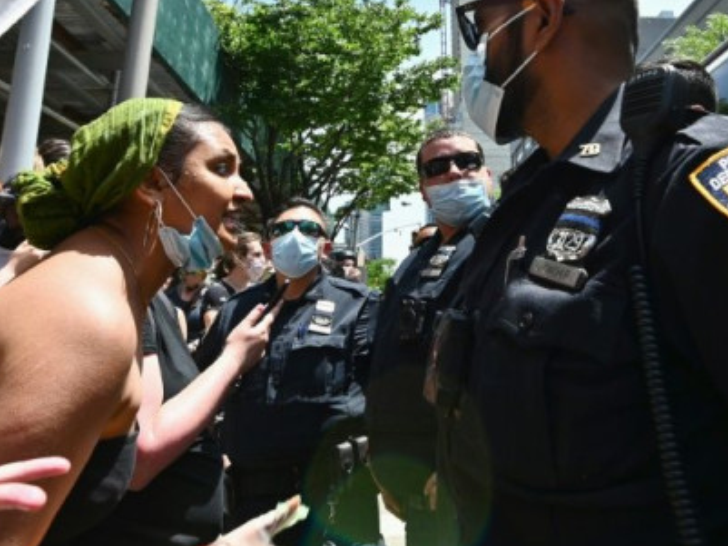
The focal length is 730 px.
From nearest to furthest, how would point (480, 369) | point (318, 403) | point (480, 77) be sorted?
point (480, 369) → point (480, 77) → point (318, 403)

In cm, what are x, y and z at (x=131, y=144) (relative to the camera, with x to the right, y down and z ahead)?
(-57, -32, 182)

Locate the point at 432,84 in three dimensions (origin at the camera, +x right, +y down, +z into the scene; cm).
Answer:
(161, -436, 1650)

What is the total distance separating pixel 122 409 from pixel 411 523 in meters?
1.89

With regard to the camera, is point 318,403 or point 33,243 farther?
point 318,403

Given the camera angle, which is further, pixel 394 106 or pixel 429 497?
pixel 394 106

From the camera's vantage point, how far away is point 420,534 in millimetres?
3053

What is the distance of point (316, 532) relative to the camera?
10.8 feet

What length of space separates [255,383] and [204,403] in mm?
1268

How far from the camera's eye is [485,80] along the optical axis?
1.74m

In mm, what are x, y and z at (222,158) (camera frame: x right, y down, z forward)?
(-390, -321, 2034)

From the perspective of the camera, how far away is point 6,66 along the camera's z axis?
33.1ft

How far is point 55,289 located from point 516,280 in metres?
0.87

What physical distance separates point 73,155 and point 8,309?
22.7 inches

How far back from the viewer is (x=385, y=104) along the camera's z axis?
54.7 ft

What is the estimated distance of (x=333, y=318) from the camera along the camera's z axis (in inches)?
142

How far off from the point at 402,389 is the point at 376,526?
2.81 ft

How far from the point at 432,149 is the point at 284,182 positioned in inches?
545

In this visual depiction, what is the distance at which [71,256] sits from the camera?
1.58 meters

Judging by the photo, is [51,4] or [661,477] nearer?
[661,477]

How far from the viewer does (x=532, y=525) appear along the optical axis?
3.72 feet

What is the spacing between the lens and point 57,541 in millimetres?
1631

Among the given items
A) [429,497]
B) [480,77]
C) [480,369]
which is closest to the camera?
[480,369]
